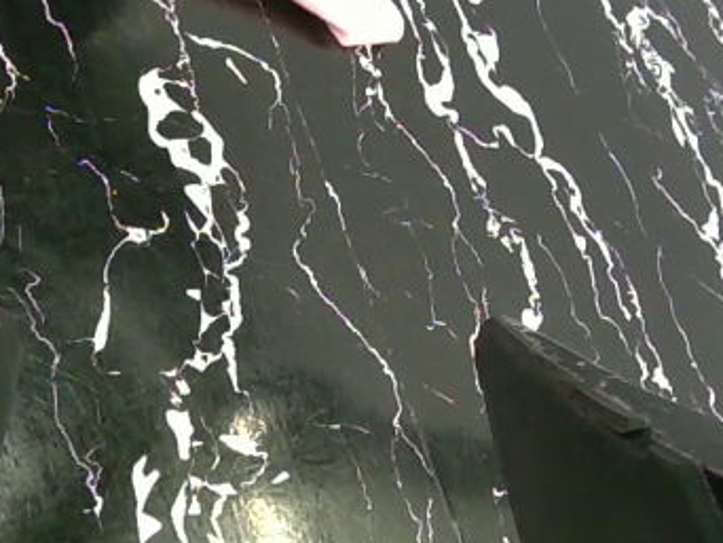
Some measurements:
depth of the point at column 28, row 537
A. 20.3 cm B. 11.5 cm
A. 20.3 cm
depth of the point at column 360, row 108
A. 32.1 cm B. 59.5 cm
A. 32.1 cm
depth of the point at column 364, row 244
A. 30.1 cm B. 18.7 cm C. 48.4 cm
A. 30.1 cm
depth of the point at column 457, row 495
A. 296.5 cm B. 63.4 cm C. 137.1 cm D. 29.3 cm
D. 29.3 cm
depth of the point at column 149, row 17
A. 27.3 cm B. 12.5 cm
A. 27.3 cm
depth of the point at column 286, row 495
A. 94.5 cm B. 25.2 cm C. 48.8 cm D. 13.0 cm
B. 25.2 cm
